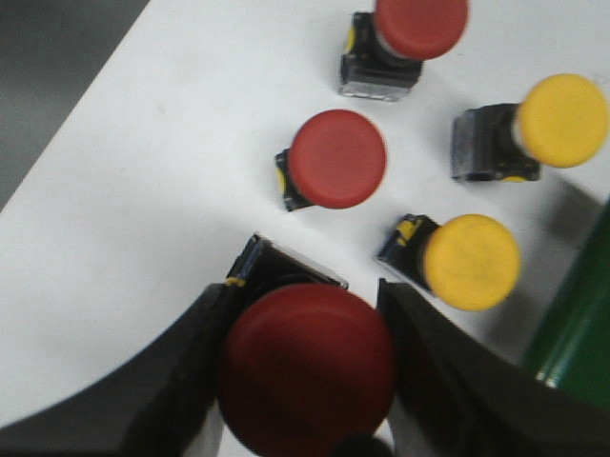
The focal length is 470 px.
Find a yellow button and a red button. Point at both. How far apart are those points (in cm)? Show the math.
Yellow button: at (471, 256), depth ≈ 18.2 cm
Red button: at (337, 149), depth ≈ 17.7 cm
Gap across the image ≈ 6.6 cm
Depth gap = 18.2 - 17.7 = 0.5 cm
Distance = sqrt(gap across the image^2 + depth gap^2) = sqrt(6.6^2 + 0.5^2) = 6.6 cm
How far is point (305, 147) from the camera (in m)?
0.176
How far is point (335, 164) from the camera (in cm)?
17.7
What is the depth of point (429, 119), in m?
0.261
